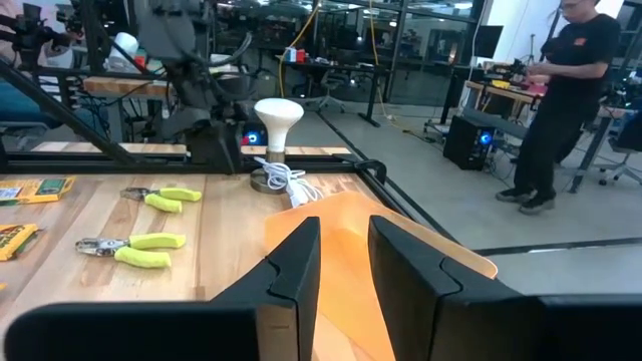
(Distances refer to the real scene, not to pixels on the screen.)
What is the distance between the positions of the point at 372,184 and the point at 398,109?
4.801 meters

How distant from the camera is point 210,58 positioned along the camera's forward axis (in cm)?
44.2

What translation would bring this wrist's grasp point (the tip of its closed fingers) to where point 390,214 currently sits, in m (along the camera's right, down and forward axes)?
(0.100, 0.038, 0.399)

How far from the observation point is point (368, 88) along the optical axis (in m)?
4.897

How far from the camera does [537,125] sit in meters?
2.323

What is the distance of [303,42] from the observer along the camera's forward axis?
4.242 metres

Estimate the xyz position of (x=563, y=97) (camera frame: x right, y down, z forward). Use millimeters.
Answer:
(1604, -523, 2132)

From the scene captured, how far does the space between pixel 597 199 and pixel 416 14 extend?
3094 millimetres

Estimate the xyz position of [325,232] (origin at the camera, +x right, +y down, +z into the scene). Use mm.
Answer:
(10, 89, 531)

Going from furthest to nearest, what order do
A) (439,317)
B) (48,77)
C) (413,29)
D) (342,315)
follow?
1. (413,29)
2. (48,77)
3. (342,315)
4. (439,317)

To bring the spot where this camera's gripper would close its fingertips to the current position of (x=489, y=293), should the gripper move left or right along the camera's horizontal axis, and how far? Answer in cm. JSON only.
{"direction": "right", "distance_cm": 2.1}

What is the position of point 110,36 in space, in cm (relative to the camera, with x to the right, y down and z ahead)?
(-103.7, -69.9, 161.1)

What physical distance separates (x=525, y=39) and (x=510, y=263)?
3.108 m

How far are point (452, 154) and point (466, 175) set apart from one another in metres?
0.370

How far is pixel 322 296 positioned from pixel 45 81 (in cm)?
172.9

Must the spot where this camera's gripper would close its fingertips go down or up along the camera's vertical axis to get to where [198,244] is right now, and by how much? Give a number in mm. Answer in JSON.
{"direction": "down", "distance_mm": 80}

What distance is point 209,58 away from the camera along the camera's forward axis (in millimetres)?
439

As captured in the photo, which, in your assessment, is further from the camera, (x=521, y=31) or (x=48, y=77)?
(x=521, y=31)

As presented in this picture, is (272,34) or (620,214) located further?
(272,34)

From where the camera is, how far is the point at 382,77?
4.903 meters

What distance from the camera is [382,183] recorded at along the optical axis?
78.1cm

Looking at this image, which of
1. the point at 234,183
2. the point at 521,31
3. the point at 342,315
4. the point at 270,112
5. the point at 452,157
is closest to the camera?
the point at 342,315

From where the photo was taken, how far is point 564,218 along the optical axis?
2582 mm

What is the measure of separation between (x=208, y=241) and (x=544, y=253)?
2.311 meters

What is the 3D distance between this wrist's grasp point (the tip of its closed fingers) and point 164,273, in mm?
389

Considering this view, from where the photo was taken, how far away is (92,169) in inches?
25.08

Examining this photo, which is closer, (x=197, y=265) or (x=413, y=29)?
(x=197, y=265)
